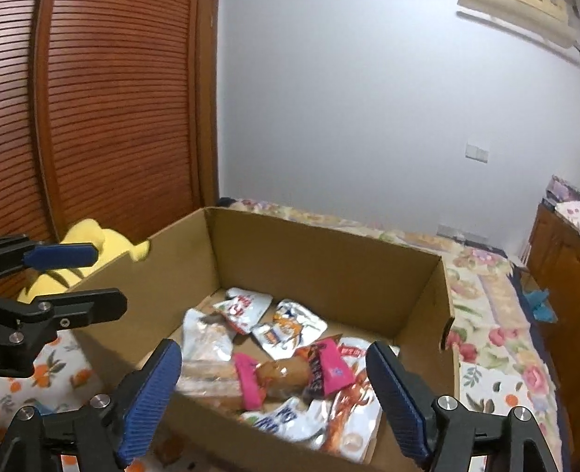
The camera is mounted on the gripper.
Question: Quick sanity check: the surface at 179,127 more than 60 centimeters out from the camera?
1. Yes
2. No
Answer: 1

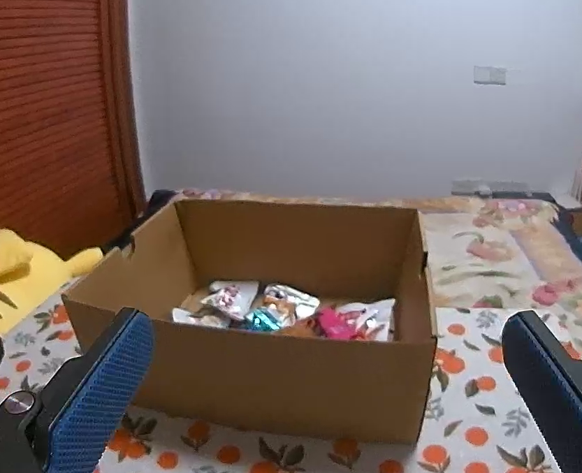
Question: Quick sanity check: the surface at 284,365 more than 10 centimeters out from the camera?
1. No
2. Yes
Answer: 2

